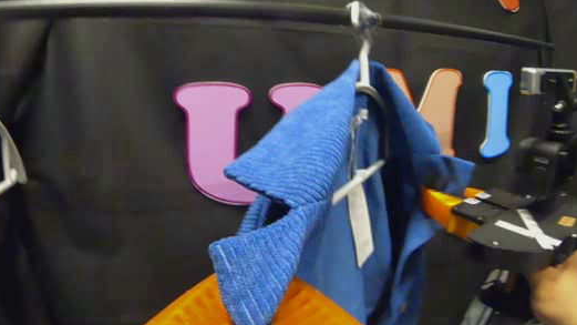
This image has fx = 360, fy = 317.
distance camera to the point at (295, 70) (mm): 702
depth at the point at (187, 303) (mm): 113
range the point at (295, 70) to the point at (101, 202) (mm): 497
shallower of the point at (502, 62) and the point at (119, 233): point at (119, 233)
camera range to the point at (309, 40) (mm): 690
closest to lens, the point at (101, 202) or the point at (307, 19): point at (307, 19)
